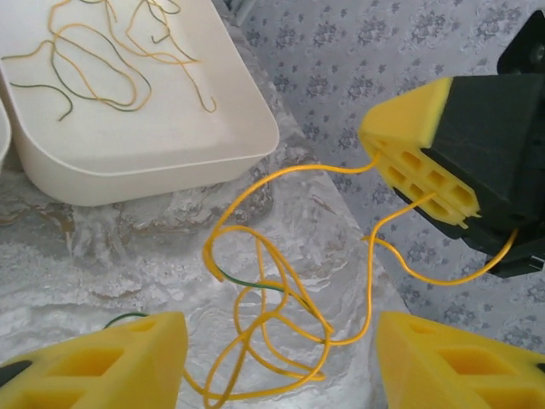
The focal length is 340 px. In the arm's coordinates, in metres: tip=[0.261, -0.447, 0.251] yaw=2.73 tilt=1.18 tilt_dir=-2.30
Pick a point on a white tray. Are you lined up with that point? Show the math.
White tray: at (100, 157)
Where the gripper would land if it went straight down: (94, 401)
Error right in the picture ≈ -0.059 m
Error up in the picture ≈ 0.205 m
Picture right, in the arm's axes = (cos(yaw), sin(yaw)) = (cos(2.73), sin(2.73)) = (-0.916, 0.400)
Picture up, in the arm's axes = (-sin(yaw), cos(yaw)) = (-0.400, -0.916)
Move = error right × picture right + error up × picture up = -0.059 × (-0.916, 0.400) + 0.205 × (-0.400, -0.916) = (-0.028, -0.211) m
Goal = tip + move = (0.261, -0.447) + (-0.028, -0.211) = (0.233, -0.658) m
Distance to move = √((-0.028)² + (-0.211)²) = 0.213 m
Lined up (within 0.02 m)? 0.213 ≥ 0.02, so no
